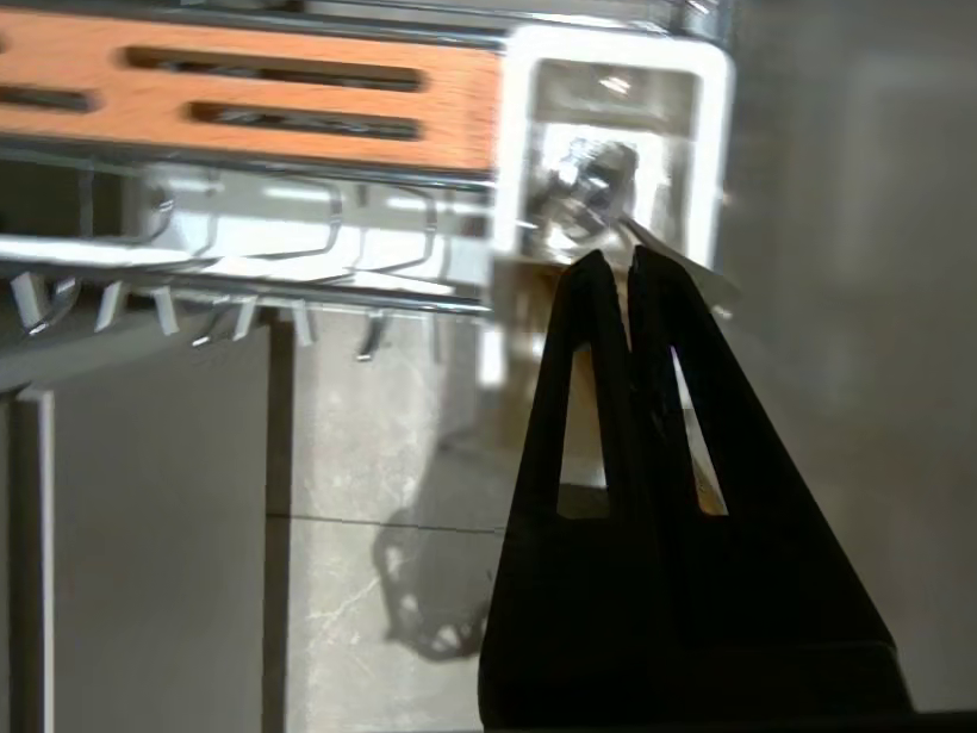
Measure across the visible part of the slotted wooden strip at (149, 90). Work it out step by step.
Actual span ≈ 5.0 cm
Opposite edges: (145, 143), (155, 23)
Span in the image = √((155 - 145)² + (143 - 23)²) = 120 px
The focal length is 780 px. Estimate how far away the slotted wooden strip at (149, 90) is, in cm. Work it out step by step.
Distance = focal length · actual span / span in the image = 780 · 5.0 / 120 = 32.5 cm
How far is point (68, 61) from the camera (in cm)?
31.8
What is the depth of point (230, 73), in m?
0.322
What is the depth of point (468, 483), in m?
0.879
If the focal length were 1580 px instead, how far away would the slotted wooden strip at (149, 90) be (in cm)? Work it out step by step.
Distance = focal length · actual span / span in the image = 1580 · 5.0 / 120 = 65.8 cm
